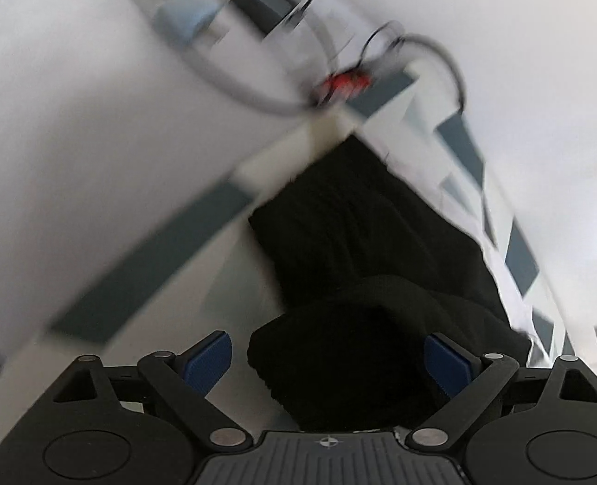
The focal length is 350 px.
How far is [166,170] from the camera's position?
179 millimetres

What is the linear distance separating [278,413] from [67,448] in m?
0.153

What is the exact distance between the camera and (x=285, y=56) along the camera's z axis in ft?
0.937

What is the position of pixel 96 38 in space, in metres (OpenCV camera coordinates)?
(-0.130, -0.128, 0.163)

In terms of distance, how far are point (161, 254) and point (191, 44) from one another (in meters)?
0.140

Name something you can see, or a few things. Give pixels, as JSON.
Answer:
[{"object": "black soft cloth garment", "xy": [363, 245]}]

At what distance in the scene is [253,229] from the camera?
0.690ft

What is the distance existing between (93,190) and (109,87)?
0.212 feet

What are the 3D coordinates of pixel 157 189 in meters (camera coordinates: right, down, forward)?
(-0.076, -0.029, 0.175)

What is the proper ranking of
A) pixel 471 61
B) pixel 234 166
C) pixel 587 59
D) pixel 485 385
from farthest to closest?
pixel 471 61
pixel 587 59
pixel 234 166
pixel 485 385

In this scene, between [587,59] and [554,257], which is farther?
[554,257]

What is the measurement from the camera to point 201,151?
0.196m

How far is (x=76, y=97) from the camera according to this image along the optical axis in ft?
0.497

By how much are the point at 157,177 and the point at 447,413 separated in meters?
0.172

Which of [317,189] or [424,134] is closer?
[317,189]

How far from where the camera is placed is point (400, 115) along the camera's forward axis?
359 mm

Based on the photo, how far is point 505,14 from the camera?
1.038 ft

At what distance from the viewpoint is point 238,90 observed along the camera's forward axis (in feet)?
0.731
